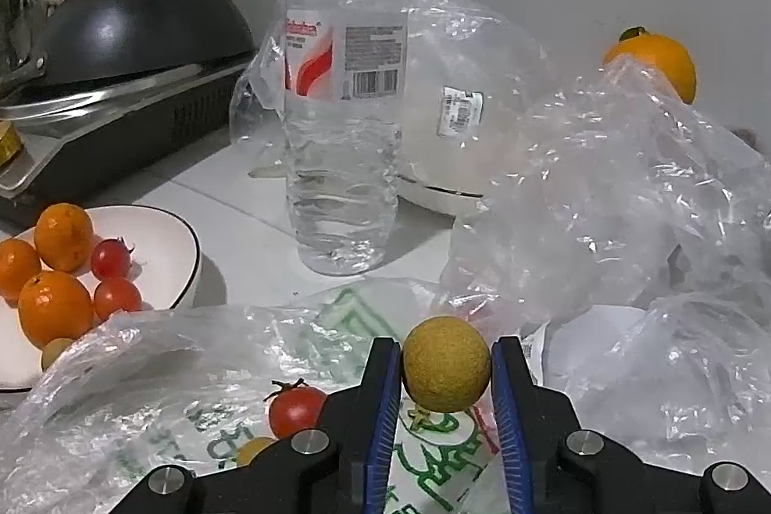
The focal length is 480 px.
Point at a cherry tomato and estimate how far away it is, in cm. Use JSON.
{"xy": [114, 293], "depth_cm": 20.3}
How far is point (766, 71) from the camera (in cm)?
44.6
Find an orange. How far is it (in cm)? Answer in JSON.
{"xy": [62, 233], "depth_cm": 22.7}
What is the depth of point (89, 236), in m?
0.248
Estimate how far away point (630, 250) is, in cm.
17.3
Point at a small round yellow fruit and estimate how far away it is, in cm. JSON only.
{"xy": [444, 353], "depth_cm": 11.3}
